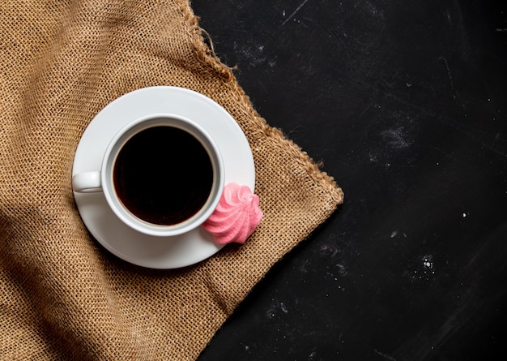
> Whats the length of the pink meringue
End to end, the pink meringue spans about 5.1 centimetres.
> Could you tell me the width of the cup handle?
The estimated width of the cup handle is 1.6 centimetres.
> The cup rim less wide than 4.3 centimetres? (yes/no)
No.
